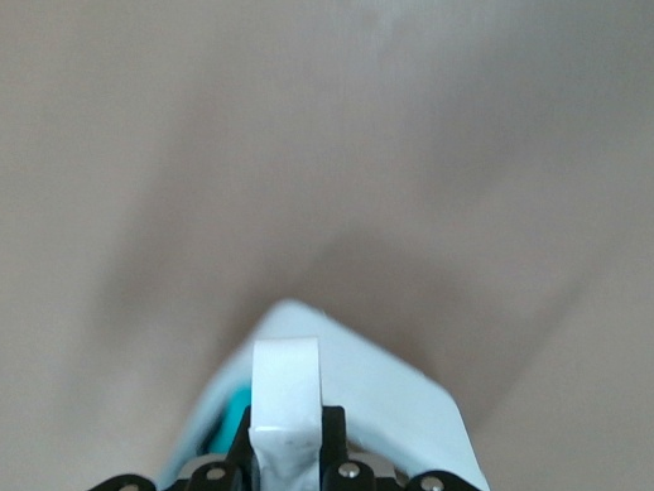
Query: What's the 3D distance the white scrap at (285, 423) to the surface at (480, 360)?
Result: about 8.9 in
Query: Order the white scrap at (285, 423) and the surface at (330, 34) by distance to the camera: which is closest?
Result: the white scrap at (285, 423)
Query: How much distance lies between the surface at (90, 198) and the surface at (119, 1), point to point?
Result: about 4.8 in
